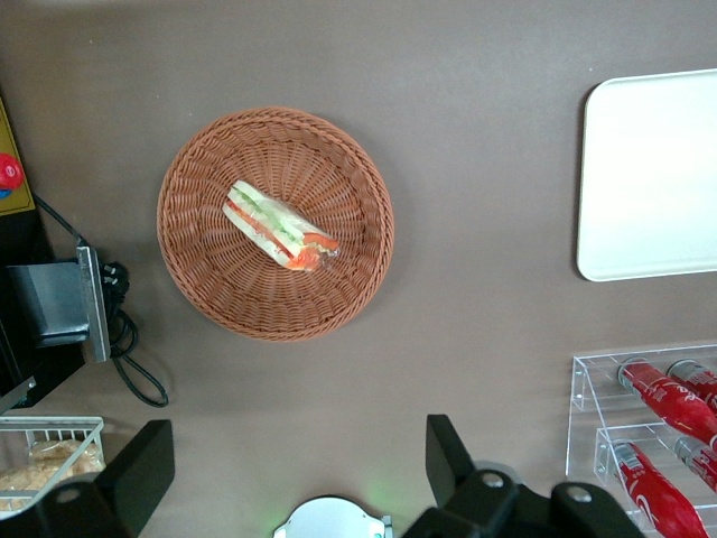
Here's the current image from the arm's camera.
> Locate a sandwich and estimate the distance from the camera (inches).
(278, 225), 18.8 inches
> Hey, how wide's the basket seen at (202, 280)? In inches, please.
11.5 inches.
